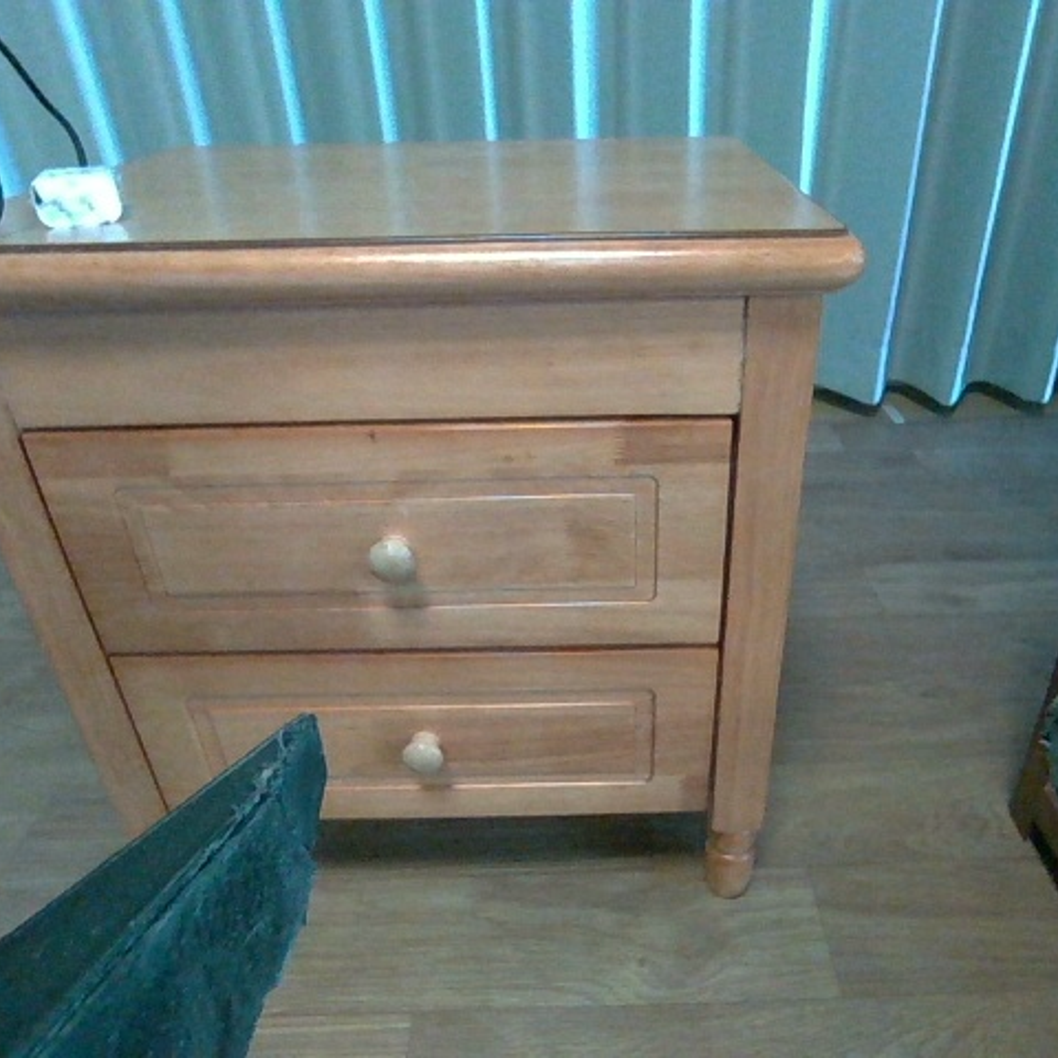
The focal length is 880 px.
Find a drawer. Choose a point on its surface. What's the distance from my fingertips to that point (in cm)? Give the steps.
Where the fingertips would meet: at (669, 737), depth ≈ 10.0 cm
Drawer: at (538, 534), depth ≈ 49.0 cm
Ahead = object depth - fingertip depth = 49.0 - 10.0 = 39.0 cm
Right of the fingertips ≈ -4.2 cm
Down from the fingertips ≈ -2.6 cm
Total distance = sqrt(ahead^2 + right^2 + down^2) = sqrt(39.0^2 + (-4.2)^2 + (-2.6)^2) = 39.3 cm
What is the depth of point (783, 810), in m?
0.75
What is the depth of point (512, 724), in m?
0.57
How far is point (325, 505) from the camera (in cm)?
48.0
